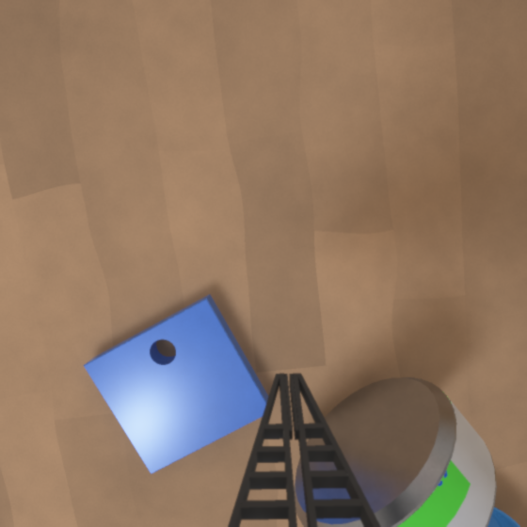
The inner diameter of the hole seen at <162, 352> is 1.4 centimeters.
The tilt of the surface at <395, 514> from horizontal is 45 deg.
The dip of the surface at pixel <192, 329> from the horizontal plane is 0 deg.
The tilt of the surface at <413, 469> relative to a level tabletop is 90 deg.
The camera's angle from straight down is 6 deg.
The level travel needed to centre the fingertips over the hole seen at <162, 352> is 6.4 centimeters.
